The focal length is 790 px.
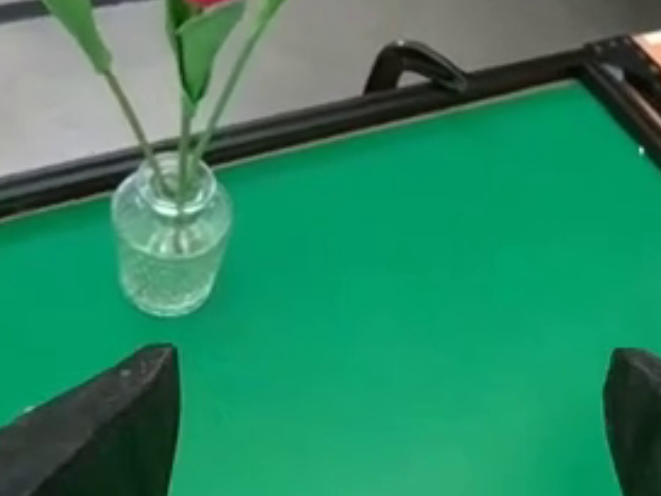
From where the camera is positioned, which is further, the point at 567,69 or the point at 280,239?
the point at 567,69

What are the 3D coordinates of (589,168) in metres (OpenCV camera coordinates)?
(0.223, -0.068, 0.692)

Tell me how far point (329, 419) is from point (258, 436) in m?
0.05

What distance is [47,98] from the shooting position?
1.73 m

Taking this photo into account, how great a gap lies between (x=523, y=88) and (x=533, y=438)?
1.145 feet

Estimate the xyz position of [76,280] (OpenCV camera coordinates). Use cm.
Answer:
(-16.8, 2.2, 51.3)

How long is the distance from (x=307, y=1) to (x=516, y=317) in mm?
1719

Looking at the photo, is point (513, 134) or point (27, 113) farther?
point (27, 113)

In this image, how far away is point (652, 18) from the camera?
2.42 m

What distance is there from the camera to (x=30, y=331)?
0.48 metres

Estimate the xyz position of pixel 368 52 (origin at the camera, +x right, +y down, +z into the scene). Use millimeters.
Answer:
(95, -506, 2051)

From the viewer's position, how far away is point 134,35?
74.45 inches

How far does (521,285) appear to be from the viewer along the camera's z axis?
595 millimetres

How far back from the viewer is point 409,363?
20.98 inches

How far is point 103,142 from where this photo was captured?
1.68 metres

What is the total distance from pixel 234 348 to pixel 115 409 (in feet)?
1.41

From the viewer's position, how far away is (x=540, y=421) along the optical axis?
1.735 ft

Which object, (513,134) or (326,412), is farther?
(513,134)

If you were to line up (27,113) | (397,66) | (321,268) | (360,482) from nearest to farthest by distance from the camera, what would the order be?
(360,482), (321,268), (397,66), (27,113)

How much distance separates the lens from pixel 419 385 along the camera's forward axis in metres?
0.52

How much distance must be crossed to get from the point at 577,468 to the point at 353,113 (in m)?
0.32

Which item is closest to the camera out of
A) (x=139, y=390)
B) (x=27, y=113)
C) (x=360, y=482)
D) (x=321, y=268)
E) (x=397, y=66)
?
(x=139, y=390)

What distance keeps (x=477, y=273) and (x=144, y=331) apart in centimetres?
24.9
